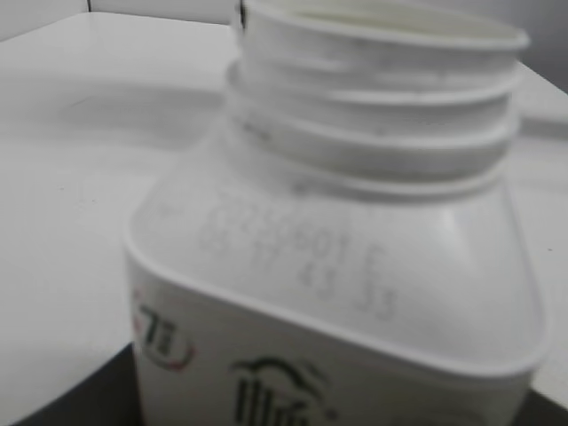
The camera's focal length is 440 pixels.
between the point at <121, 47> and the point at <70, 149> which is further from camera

the point at <121, 47>

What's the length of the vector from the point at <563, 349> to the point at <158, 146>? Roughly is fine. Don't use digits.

twenty-six centimetres

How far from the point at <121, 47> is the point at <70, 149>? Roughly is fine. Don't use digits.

twenty-three centimetres

